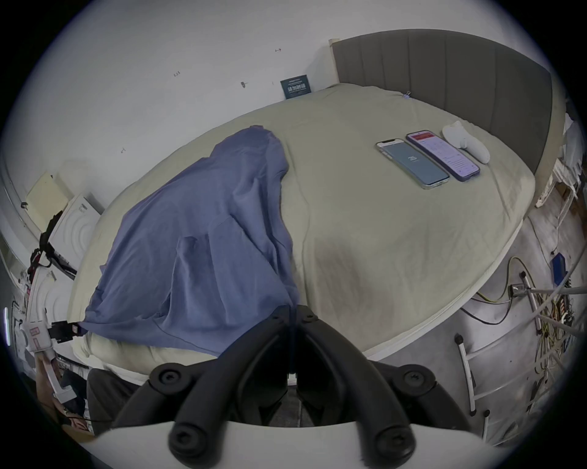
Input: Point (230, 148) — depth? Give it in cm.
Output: Roughly 40.0 centimetres.
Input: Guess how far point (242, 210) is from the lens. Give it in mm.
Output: Roughly 244 millimetres.
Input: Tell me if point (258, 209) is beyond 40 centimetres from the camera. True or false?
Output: False.
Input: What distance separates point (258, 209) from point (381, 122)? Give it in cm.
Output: Roughly 37.2 centimetres.
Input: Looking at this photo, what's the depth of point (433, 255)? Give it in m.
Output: Roughly 0.149 metres.
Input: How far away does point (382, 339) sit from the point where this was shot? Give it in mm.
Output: Roughly 126 millimetres.
